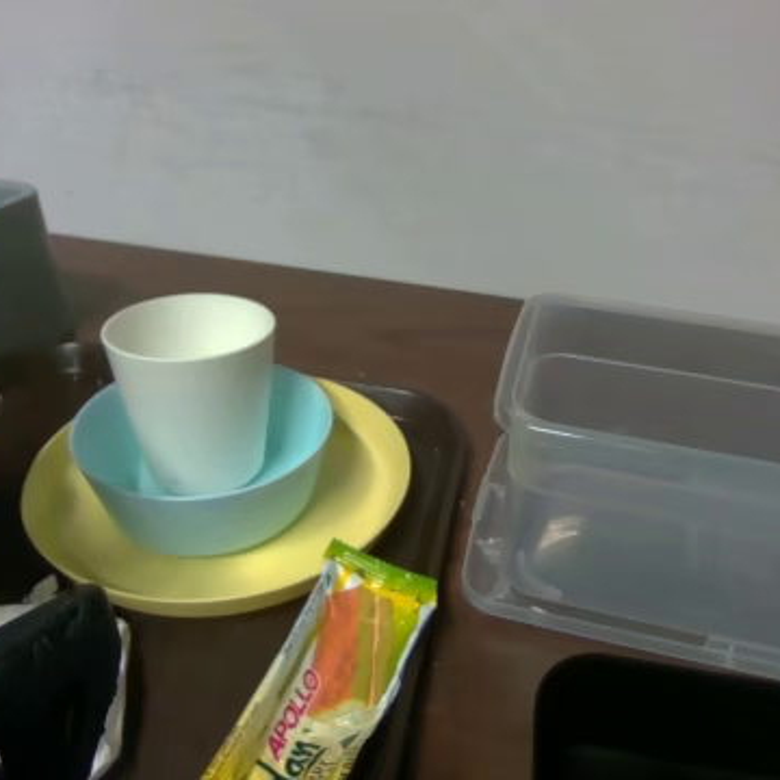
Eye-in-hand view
**After exchanging the two side halves of this picture, would the right half contain the part of the light blue dish at (217, 523)?
Options: yes | no**
yes

**Which sideways direction, left or right, would not bring the gripper nearer to the snack wrapper as the camera sees it?
Options: right | left**
right

**Which direction, left or right, would the snack wrapper travel in this view if relocated to the gripper's other side?
Options: left | right**
right

